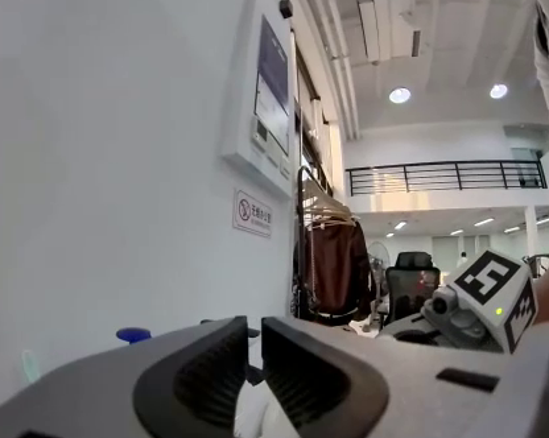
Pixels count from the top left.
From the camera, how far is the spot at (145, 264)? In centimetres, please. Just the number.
29.2
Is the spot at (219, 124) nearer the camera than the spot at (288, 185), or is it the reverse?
spot at (219, 124)
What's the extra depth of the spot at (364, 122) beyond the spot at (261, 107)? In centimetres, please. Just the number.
496.1
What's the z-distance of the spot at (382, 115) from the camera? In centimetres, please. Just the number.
532.3
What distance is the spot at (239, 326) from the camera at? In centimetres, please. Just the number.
9.4
